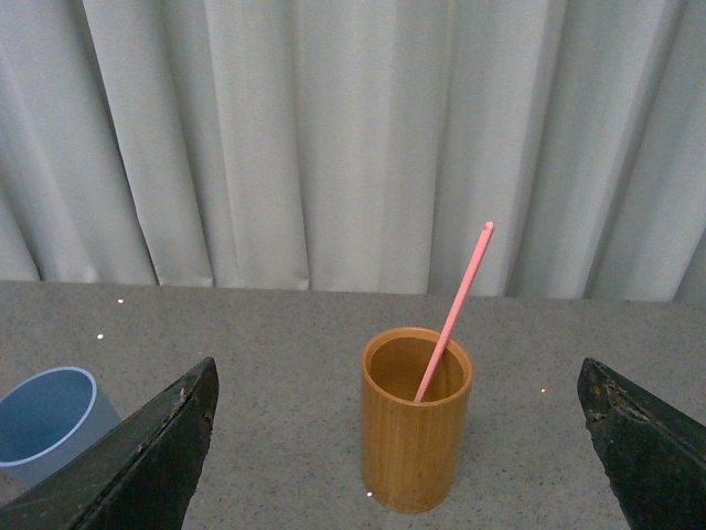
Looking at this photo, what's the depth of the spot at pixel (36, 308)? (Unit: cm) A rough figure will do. 60 centimeters
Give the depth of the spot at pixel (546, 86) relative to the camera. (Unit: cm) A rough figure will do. 50 centimeters
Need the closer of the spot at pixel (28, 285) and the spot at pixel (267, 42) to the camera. the spot at pixel (267, 42)
